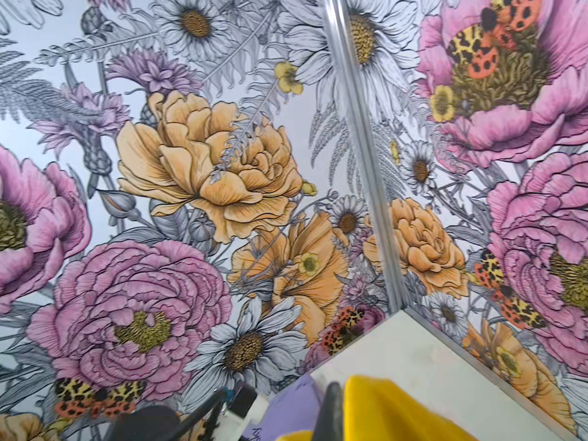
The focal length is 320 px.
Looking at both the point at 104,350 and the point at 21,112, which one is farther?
the point at 104,350

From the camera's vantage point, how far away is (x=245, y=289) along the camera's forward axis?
2.540 feet

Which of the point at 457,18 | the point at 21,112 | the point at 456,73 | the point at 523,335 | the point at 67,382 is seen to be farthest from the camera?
the point at 67,382

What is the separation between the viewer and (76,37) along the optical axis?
56.9cm

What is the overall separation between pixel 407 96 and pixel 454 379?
1.912 feet

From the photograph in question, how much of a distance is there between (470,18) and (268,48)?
0.39 meters

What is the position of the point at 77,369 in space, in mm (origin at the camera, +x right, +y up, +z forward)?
(-414, -272, 699)

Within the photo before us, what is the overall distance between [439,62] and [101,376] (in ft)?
2.81

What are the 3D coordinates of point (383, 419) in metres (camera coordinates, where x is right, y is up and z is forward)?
(0.024, -0.049, 0.080)

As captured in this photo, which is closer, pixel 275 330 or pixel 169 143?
pixel 169 143

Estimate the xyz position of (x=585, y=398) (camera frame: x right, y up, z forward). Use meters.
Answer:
(0.484, -0.277, 0.448)

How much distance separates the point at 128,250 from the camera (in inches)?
26.53

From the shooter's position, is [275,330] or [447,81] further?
[275,330]

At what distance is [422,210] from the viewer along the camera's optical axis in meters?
0.68

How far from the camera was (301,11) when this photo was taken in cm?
65.9

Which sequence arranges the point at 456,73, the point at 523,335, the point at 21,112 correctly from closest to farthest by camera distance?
the point at 456,73
the point at 523,335
the point at 21,112

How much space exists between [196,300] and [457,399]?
59.9cm

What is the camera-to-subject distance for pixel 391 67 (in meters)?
0.60

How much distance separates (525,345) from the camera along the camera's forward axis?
1.747 feet

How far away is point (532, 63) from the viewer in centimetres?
35.0

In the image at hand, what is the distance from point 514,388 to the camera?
1.979 ft

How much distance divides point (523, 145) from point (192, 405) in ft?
2.82

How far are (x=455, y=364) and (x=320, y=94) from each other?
664mm
